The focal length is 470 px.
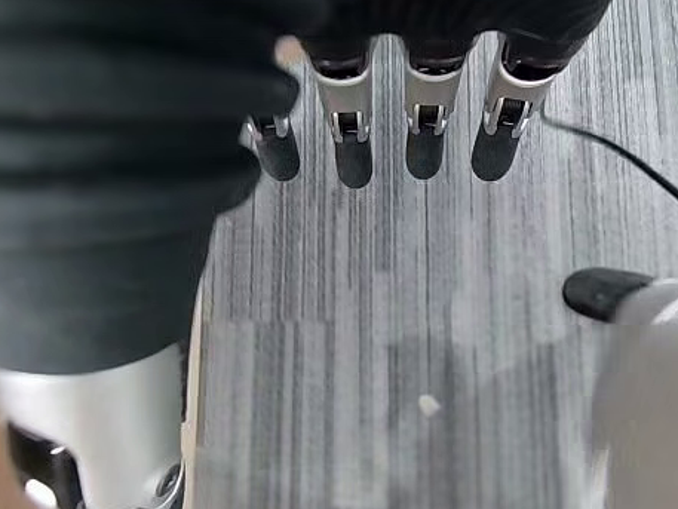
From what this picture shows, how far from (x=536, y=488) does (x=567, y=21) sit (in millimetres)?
629

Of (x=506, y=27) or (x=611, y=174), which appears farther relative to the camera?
(x=611, y=174)

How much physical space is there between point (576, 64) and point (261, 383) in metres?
0.63

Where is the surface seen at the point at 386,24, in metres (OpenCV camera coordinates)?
(0.008, -0.040, 0.084)

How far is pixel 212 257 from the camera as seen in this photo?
2.387ft

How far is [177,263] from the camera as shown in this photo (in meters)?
0.07

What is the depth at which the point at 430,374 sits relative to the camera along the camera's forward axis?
628mm

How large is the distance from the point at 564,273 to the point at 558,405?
0.562 ft

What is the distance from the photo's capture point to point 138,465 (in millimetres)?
75

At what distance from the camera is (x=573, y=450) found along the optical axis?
0.58m

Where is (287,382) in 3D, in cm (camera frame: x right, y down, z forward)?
(-7.5, 18.5, 66.4)

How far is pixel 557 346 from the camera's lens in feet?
1.99

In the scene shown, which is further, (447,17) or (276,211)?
(276,211)

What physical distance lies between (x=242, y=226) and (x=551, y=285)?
0.45 m

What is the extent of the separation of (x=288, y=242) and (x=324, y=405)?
245mm

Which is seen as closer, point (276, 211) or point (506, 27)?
point (506, 27)

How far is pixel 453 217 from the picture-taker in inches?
26.11

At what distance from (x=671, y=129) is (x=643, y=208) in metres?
0.11

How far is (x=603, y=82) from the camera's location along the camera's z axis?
2.145 feet

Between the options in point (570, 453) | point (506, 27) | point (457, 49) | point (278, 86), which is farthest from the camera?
point (570, 453)

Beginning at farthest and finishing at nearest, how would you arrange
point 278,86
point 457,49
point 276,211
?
point 276,211 > point 457,49 > point 278,86

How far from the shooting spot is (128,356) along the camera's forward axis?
6.4 cm

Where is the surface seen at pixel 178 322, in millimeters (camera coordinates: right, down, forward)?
(-25, 11, 72)
